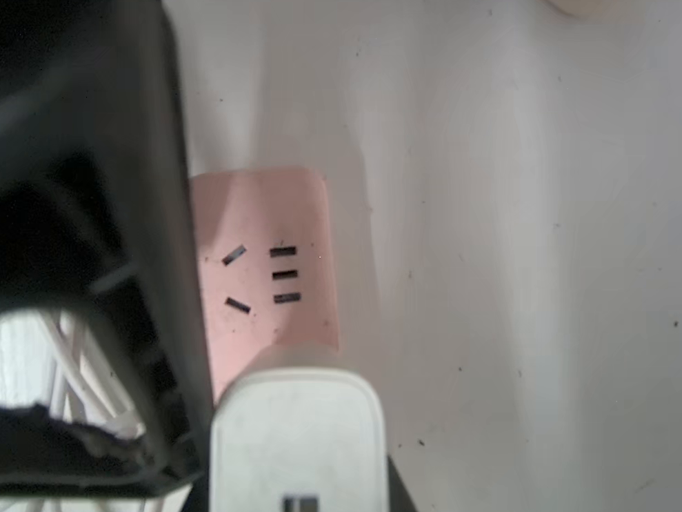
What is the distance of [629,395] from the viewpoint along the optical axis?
185 mm

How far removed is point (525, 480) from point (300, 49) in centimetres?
16.2

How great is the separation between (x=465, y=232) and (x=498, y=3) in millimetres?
76

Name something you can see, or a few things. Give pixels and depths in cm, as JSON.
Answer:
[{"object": "white charger adapter", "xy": [297, 449], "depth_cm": 6.5}]

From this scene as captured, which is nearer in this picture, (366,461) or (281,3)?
(366,461)

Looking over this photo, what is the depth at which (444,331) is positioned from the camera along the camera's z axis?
169 mm

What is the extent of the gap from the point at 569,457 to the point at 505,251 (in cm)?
7.3

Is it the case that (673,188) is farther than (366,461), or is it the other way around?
(673,188)

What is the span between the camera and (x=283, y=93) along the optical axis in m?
0.151

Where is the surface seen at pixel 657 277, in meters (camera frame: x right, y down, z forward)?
(0.115, 0.006, 0.184)

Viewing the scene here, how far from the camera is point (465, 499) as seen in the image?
0.175 meters

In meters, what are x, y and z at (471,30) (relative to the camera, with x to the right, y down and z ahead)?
(0.045, -0.074, 0.162)

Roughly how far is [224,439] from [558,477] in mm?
158

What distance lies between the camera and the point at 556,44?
16.9cm

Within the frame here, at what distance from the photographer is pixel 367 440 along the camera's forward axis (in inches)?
2.60

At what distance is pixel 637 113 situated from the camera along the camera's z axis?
0.177 metres

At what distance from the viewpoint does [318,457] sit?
65mm

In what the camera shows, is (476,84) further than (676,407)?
No
